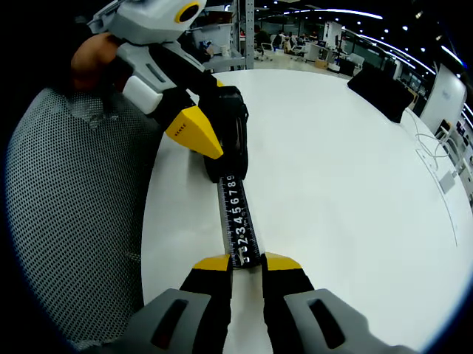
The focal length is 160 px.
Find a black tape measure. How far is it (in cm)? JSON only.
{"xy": [244, 250], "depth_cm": 11.5}
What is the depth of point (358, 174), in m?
0.172
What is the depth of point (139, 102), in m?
0.083
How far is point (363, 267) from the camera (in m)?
0.106
